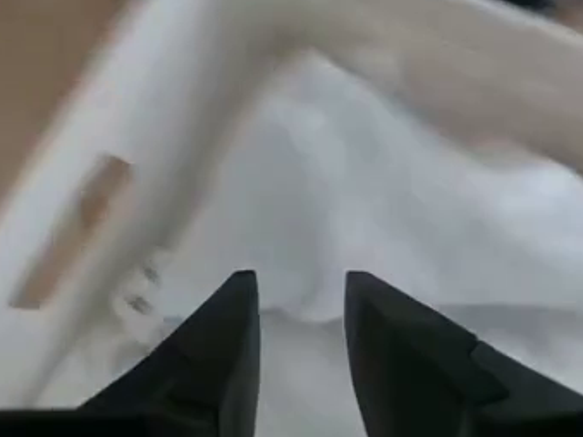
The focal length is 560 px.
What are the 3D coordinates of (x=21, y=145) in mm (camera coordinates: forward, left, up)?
(489, 248, 67)

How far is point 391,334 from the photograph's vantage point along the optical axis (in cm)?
8.1

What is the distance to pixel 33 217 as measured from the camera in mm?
243

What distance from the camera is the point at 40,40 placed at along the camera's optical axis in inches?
19.97

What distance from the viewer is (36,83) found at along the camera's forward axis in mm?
499

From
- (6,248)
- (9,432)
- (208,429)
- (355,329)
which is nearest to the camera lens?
(9,432)

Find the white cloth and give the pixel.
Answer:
(472, 233)

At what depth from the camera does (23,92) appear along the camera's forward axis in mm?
501

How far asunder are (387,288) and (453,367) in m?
0.029

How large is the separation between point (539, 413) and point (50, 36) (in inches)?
21.54

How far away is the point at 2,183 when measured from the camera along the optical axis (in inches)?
19.16

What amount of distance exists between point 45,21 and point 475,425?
0.560 meters

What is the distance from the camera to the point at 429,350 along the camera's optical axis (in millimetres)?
74

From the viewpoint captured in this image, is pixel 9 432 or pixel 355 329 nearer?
pixel 9 432

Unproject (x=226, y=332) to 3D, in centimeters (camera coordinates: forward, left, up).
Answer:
(7.7, 0.9, -1.6)

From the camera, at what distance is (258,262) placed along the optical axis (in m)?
0.246

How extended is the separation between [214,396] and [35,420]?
0.028 m

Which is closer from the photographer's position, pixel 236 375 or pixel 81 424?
pixel 81 424
